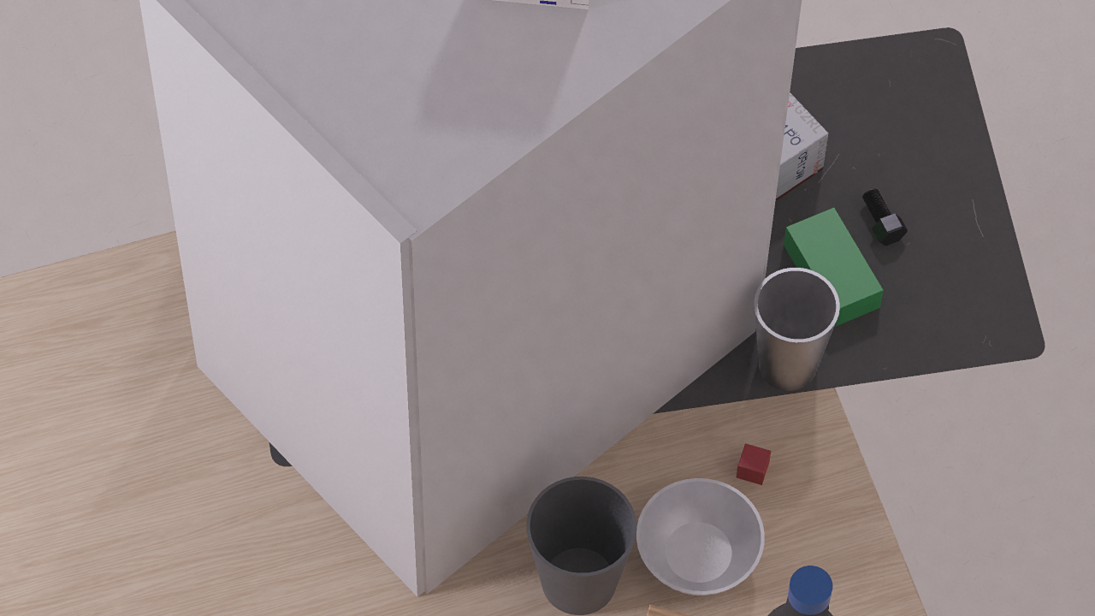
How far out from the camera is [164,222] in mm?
4195

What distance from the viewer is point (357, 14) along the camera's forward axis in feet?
8.441

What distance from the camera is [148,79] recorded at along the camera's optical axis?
4.291 meters

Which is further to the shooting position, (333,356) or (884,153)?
(884,153)

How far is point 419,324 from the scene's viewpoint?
2.594 m

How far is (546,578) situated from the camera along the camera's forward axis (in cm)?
293.9

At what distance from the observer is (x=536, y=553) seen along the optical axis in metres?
2.903

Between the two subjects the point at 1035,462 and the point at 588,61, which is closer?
the point at 588,61

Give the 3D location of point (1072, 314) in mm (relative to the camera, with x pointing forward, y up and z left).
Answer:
(4149, -7, -610)

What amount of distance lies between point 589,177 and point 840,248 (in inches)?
21.82

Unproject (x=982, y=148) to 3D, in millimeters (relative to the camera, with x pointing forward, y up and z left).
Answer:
(3220, 144, -392)

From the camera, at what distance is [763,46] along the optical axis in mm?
2688

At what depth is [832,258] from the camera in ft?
10.256

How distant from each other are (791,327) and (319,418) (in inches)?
17.70

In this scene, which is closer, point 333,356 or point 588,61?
point 588,61

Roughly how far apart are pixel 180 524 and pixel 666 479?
417 millimetres

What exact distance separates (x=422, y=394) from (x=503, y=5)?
311mm
